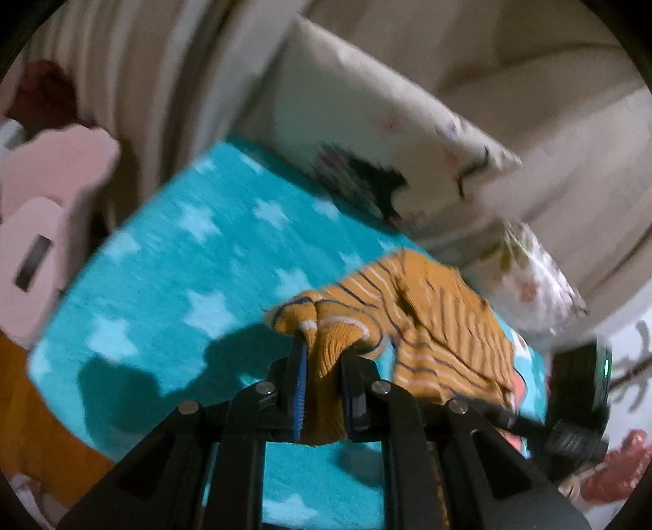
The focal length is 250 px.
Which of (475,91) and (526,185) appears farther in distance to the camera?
(526,185)

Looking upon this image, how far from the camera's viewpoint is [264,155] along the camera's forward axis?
1.333 ft

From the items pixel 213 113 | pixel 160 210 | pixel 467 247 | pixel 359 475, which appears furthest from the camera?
pixel 467 247

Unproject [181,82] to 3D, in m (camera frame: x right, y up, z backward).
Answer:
(-0.240, 0.323, -0.283)

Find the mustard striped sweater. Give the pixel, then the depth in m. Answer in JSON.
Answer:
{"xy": [440, 322], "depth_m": 0.403}

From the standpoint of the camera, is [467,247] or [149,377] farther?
[467,247]

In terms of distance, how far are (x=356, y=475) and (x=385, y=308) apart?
231 millimetres

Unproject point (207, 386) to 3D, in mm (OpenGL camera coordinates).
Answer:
(-110, -108, -204)

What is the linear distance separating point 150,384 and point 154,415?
3.0cm

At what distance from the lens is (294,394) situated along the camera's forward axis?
0.253ft

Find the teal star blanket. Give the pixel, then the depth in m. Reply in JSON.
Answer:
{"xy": [175, 253], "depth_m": 0.250}

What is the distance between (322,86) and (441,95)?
19.9 cm

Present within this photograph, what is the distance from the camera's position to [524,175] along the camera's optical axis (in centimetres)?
35.0

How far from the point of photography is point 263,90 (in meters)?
0.32

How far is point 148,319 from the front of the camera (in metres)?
0.20

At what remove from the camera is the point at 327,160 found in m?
0.37

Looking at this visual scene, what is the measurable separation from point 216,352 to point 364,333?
0.550 feet

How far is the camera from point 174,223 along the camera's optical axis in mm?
262

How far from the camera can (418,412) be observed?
0.213 ft
